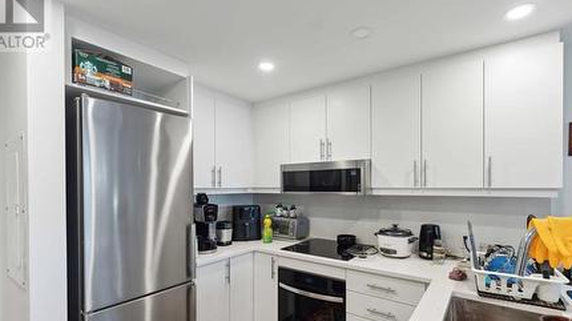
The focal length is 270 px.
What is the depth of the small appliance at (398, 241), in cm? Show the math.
Edge pixels: (376, 239), (417, 239)
Physical span: about 28.8 cm
Apparent span = 417 - 376 = 41 px
Distance from the camera = focal length * physical span / apparent span = 270 * 28.8 / 41 = 189.7 cm
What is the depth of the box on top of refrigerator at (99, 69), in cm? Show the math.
Edge pixels: (72, 64), (133, 79)
Physical span: about 32.2 cm
Apparent span = sqrt((133 - 72)^2 + (79 - 64)^2) = 63 px
Distance from the camera = focal length * physical span / apparent span = 270 * 32.2 / 63 = 138.0 cm
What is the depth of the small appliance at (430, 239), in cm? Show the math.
Edge pixels: (430, 223), (427, 259)
Physical span: about 25.2 cm
Apparent span = sqrt((430 - 427)^2 + (259 - 223)^2) = 36 px
Distance from the camera = focal length * physical span / apparent span = 270 * 25.2 / 36 = 189.0 cm
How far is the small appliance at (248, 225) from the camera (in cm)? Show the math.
Edge pixels: (246, 205), (246, 241)
Physical span: about 32.7 cm
Apparent span = 241 - 205 = 36 px
Distance from the camera = focal length * physical span / apparent span = 270 * 32.7 / 36 = 245.2 cm
